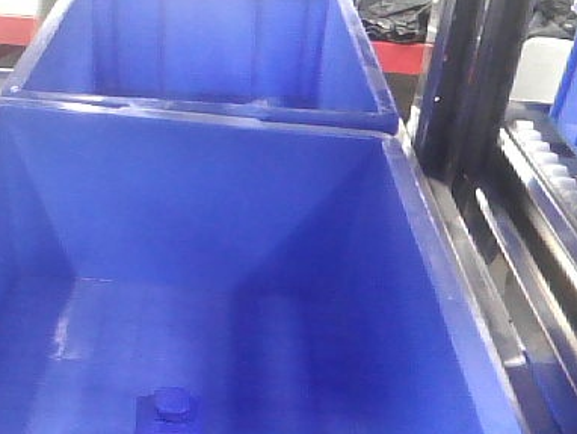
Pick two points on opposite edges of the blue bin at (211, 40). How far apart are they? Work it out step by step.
True size: about 35.6 cm
Edge pixels: (45, 24), (374, 56)
Size in the image = sqrt((374 - 45)^2 + (56 - 24)^2) = 331 px
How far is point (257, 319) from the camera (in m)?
0.687
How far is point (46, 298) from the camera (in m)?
0.695
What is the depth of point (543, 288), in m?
0.794
